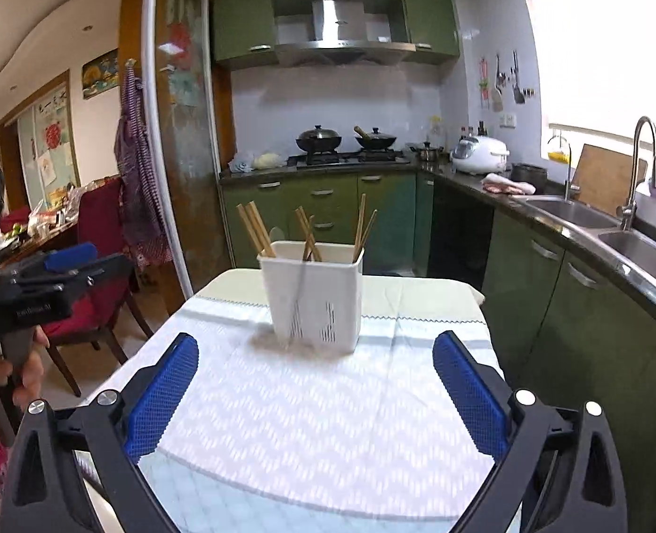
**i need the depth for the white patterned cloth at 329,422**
Its depth is about 32.8 centimetres.

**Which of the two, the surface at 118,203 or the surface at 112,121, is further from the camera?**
The surface at 112,121 is further away.

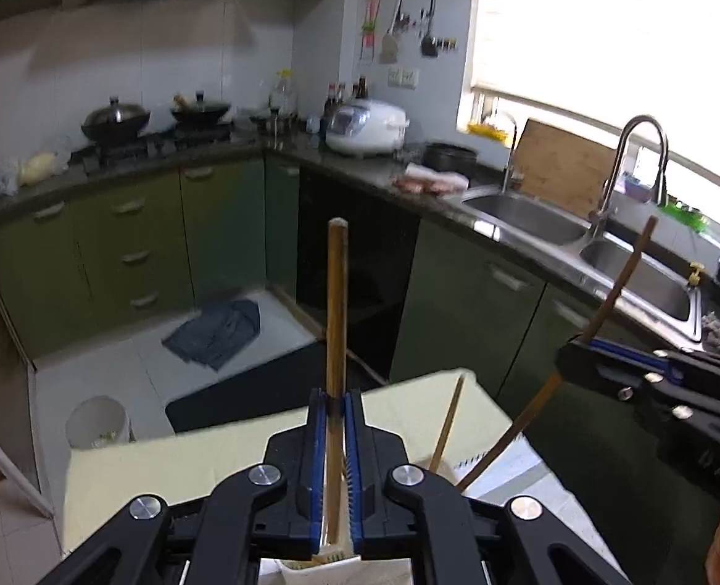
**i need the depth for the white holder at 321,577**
Its depth is about 20.4 centimetres.

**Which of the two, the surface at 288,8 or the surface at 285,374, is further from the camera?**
The surface at 288,8 is further away.

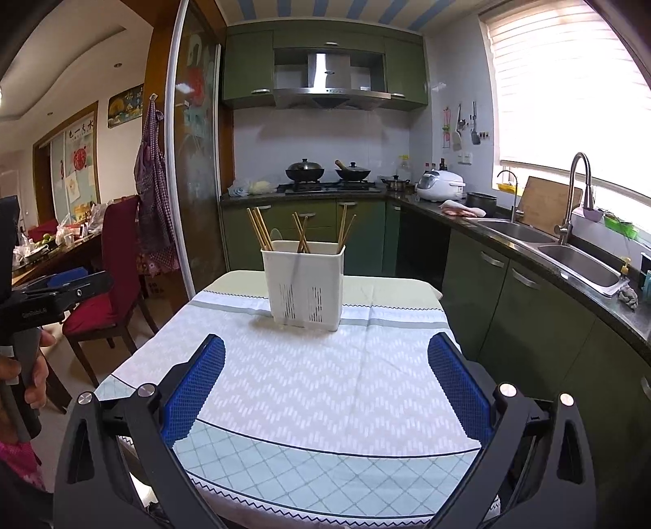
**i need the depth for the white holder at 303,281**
Its depth is about 43.5 centimetres.

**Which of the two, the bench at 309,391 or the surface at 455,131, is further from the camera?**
The surface at 455,131 is further away.

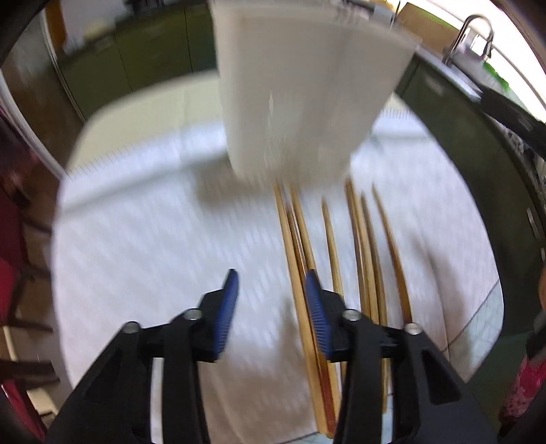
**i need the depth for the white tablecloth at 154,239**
Its depth is about 17.7 centimetres.

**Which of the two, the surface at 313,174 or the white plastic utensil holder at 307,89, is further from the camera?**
The surface at 313,174 is further away.

